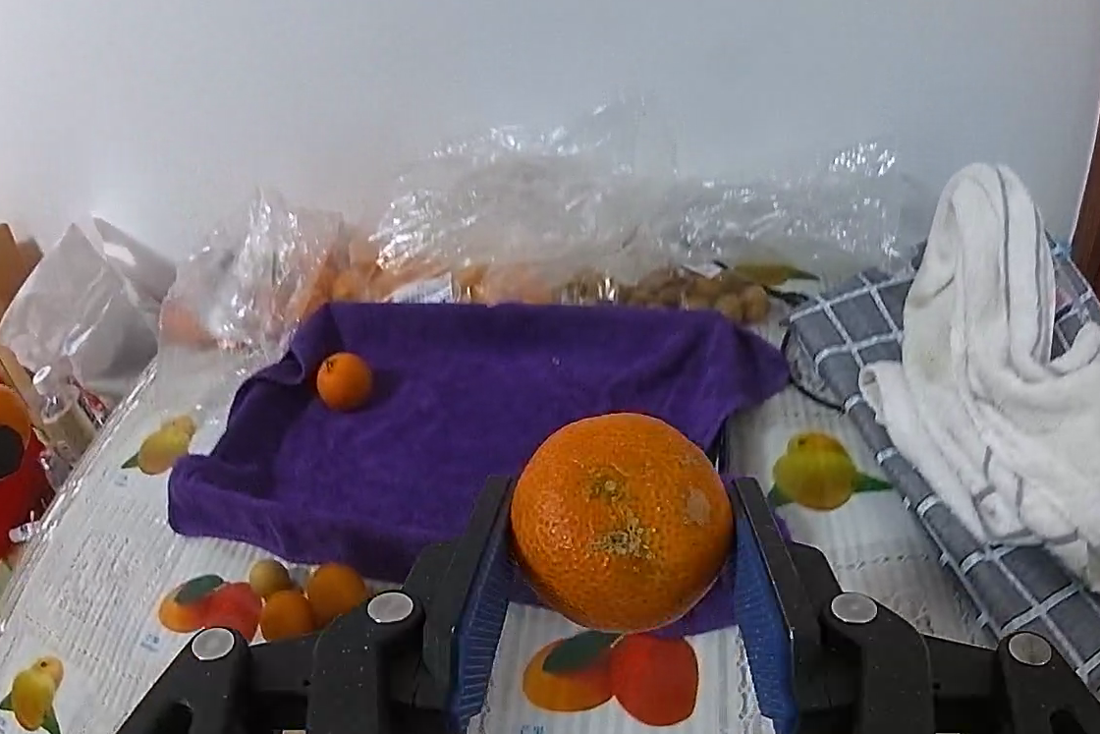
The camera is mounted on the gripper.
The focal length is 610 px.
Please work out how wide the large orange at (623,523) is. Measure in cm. 3.8 centimetres
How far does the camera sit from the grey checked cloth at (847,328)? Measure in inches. 15.4 inches
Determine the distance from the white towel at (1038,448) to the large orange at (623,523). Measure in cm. 26.8 centimetres
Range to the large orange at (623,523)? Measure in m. 0.096 metres
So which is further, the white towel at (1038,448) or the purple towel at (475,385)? The purple towel
